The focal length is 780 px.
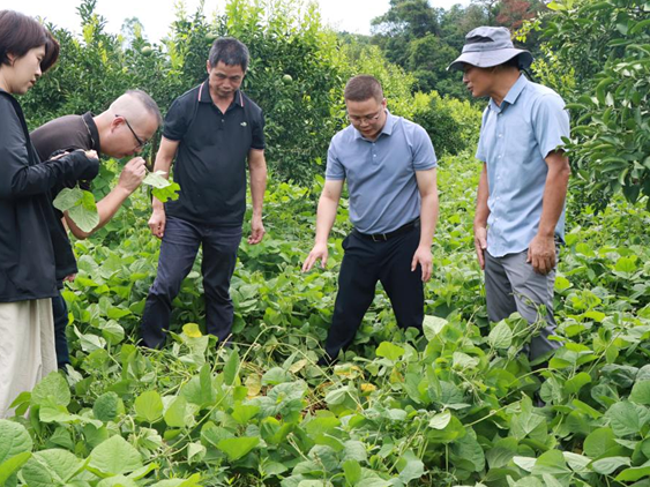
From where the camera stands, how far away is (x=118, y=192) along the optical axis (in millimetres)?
3101

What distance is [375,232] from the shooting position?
4370 mm

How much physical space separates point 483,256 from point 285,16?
17.3 feet

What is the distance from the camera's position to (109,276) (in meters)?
4.82

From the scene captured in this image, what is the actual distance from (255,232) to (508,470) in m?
2.69

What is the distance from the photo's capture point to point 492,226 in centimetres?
372

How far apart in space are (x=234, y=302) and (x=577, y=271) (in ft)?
7.98

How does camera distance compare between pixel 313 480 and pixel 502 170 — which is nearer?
pixel 313 480

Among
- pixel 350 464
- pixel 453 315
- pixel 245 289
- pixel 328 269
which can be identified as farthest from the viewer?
pixel 328 269

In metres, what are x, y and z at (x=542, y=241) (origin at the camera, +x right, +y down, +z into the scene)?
(0.93, -0.01, 3.42)

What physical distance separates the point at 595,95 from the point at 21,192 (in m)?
2.37

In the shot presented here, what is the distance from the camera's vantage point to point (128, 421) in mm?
2605

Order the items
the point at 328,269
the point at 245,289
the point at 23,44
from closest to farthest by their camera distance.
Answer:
the point at 23,44
the point at 245,289
the point at 328,269

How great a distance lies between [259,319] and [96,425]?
2.59 metres

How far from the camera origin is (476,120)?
27.3 m

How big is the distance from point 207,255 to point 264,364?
0.73 m

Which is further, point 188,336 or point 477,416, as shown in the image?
point 188,336

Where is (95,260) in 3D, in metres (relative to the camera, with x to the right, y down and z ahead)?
(-1.68, 0.12, 5.58)

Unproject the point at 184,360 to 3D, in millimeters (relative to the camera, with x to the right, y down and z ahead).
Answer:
(-637, 530, 3476)

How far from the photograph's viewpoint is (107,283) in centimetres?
477

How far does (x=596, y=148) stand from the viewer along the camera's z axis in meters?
2.91

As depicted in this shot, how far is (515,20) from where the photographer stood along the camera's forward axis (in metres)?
45.9

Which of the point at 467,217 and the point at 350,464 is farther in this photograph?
the point at 467,217
